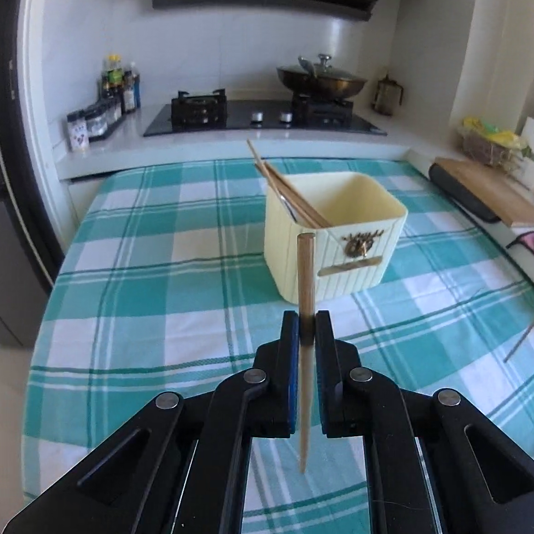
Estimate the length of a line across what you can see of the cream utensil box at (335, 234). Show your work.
True size ~ 18.0 cm
Edge pixels: (333, 173), (338, 296)
Size in pixels = sqrt((338 - 333)**2 + (296 - 173)**2) = 123 px
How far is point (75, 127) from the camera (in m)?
0.52
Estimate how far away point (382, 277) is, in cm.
40.8
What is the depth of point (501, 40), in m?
0.67
